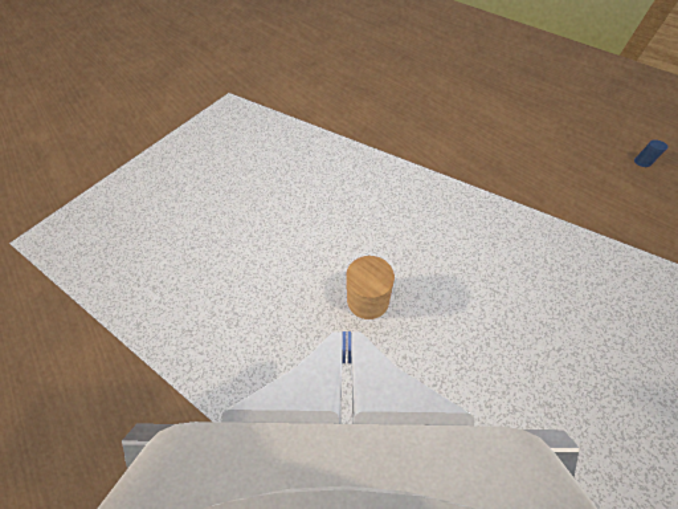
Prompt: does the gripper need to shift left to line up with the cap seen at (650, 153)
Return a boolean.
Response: False

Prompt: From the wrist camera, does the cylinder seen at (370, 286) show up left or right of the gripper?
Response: right

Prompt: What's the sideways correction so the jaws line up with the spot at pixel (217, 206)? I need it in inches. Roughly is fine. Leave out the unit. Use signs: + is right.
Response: -5

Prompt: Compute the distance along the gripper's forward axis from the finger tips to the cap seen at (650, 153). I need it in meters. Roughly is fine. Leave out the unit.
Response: 0.22

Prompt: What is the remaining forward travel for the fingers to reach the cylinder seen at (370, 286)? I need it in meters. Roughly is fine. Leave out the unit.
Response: 0.09

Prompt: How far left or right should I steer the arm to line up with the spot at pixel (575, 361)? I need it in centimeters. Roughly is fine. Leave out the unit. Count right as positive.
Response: 16

